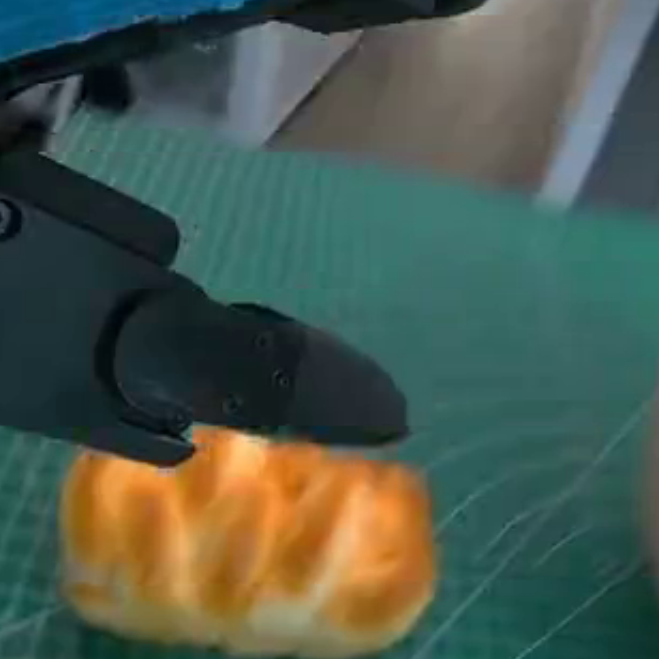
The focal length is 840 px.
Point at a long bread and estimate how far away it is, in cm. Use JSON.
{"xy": [247, 544], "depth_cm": 22.6}
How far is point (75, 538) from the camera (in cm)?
22.5
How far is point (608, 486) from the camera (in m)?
0.33
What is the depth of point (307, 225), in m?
0.42
